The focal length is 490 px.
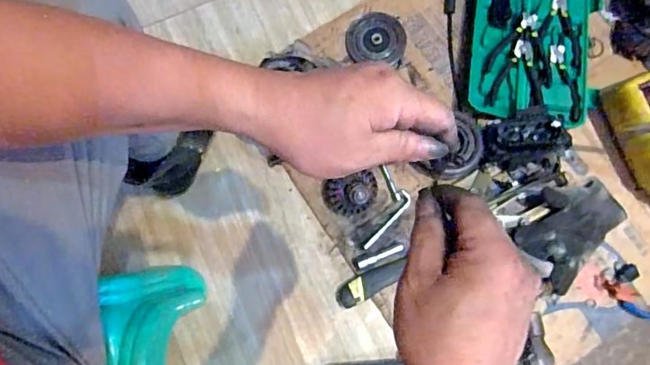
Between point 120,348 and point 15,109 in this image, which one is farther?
point 120,348

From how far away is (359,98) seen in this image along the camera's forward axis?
276mm

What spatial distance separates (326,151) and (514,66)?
661 millimetres

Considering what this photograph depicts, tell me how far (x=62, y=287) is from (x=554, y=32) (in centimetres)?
83.8

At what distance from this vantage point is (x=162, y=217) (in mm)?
824

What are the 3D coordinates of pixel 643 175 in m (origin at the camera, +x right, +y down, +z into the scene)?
(0.507, -0.011, 0.770)

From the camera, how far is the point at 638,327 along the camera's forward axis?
2.584 feet

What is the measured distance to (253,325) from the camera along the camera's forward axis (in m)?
0.802

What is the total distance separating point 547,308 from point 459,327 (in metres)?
0.604

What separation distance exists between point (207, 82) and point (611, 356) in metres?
0.787

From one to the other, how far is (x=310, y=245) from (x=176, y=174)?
239 millimetres

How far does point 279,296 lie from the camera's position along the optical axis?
31.85 inches

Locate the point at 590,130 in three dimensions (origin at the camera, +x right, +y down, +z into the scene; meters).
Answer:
(0.452, -0.089, 0.823)

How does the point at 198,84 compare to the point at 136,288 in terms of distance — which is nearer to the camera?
the point at 198,84

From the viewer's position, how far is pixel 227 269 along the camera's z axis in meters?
0.814

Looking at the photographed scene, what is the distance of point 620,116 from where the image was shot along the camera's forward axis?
0.771 meters

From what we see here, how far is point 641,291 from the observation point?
78.9cm

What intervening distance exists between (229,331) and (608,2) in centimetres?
88.1

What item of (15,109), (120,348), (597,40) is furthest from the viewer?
(597,40)

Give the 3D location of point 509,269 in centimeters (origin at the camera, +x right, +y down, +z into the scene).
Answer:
(9.6, 4.5, 25.6)

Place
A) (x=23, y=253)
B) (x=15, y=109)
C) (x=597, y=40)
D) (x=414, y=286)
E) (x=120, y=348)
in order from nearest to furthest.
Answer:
1. (x=414, y=286)
2. (x=15, y=109)
3. (x=23, y=253)
4. (x=120, y=348)
5. (x=597, y=40)

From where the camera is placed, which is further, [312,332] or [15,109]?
[312,332]

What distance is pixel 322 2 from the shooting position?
0.916m
